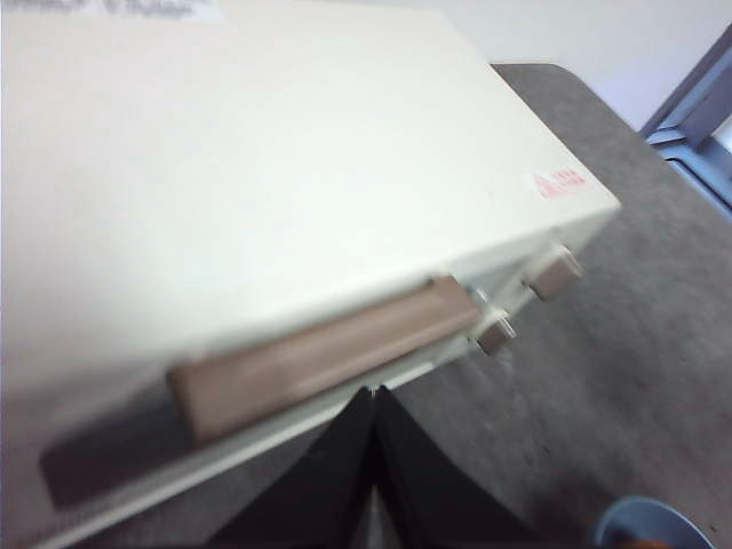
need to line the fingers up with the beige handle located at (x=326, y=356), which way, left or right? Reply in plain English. Measured against the claw, the beige handle located at (x=326, y=356) lies left.
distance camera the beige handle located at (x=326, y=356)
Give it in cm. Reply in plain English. The depth at the beige handle located at (x=326, y=356) is 19.6 centimetres.
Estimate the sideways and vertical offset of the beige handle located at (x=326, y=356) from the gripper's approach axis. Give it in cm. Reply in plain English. In the gripper's frame, pointing the fingers straight at the beige handle located at (x=326, y=356) calls for a shift of 1.9 centimetres left and 2.6 centimetres down.
